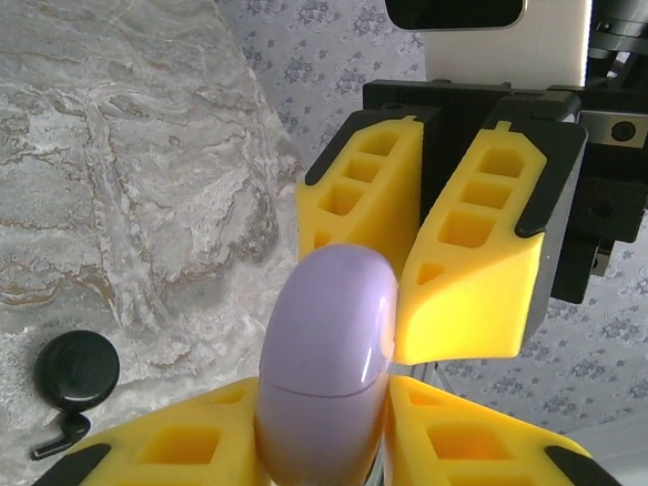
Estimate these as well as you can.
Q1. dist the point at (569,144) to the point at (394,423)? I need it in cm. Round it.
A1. 8 cm

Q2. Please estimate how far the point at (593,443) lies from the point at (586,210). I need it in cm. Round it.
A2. 36 cm

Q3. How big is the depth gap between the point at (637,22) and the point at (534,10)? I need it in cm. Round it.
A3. 4 cm

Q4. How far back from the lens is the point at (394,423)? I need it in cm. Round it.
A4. 7 cm

